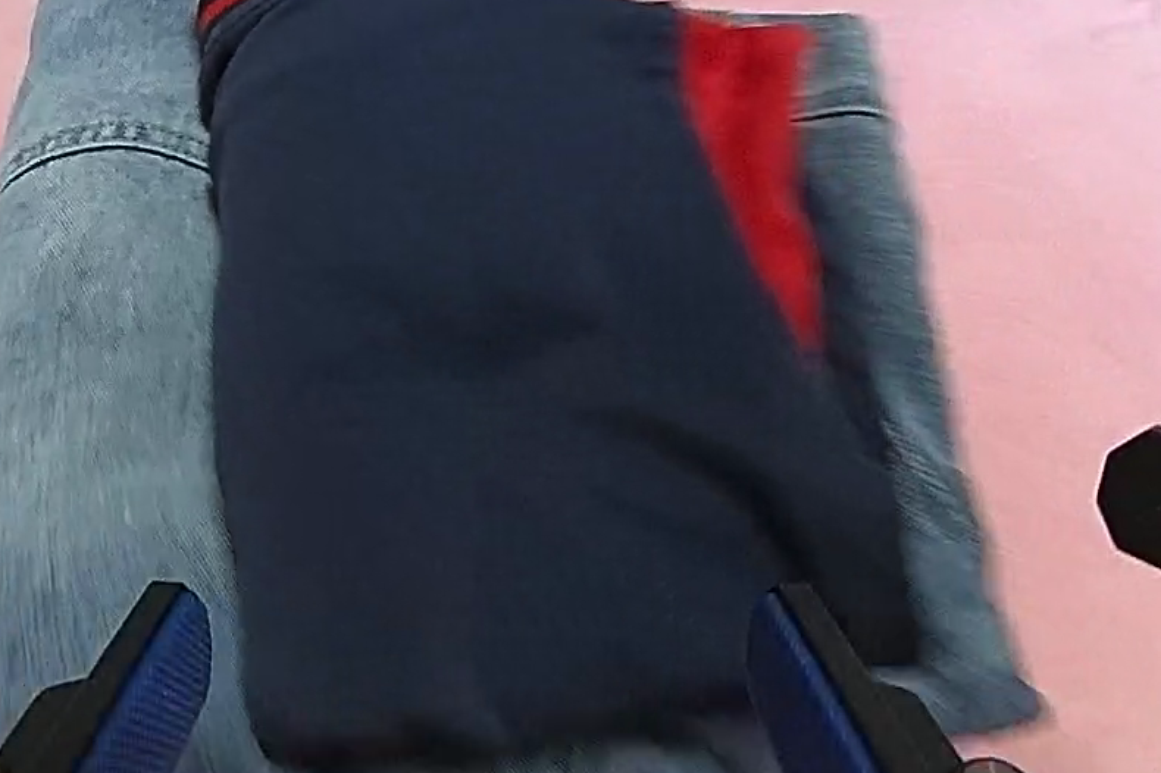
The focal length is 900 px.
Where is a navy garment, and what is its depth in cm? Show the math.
Pixel: (525, 426)
Edges: (212, 358), (770, 290)
Apparent size = sqrt((770 - 212)^2 + (358 - 290)^2) = 562 px
Physical size ≈ 11.3 cm
Depth = focal length * physical size / apparent size = 900 * 11.3 / 562 = 18.1 cm
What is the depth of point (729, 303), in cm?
17.8
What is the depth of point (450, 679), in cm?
14.6
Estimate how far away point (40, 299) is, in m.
0.188
